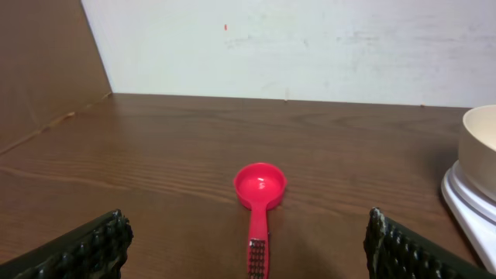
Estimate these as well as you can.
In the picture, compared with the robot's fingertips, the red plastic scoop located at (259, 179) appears higher.
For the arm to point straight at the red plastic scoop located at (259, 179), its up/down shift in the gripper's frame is 12.4 centimetres down.
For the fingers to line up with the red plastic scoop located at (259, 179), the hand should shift 1.1 centimetres right.
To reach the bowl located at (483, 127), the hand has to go right.
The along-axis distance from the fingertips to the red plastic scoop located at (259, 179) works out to 20.9 centimetres.
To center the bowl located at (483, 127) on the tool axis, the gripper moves 29.9 centimetres right and 5.4 centimetres down.
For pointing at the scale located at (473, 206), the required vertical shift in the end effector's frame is down.
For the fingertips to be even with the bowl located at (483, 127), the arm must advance 22.5 centimetres.
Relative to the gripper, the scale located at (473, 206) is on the right.
